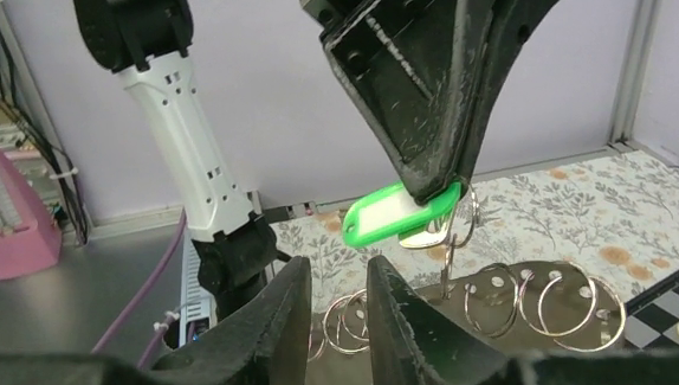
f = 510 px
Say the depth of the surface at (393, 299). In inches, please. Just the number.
4.2
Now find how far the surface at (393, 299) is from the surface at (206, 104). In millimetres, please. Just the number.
767
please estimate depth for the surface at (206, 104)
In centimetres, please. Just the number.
82.2
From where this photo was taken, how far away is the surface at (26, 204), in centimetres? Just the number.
75.1
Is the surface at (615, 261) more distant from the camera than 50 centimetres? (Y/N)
Y
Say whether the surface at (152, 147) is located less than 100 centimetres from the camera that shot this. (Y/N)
Y
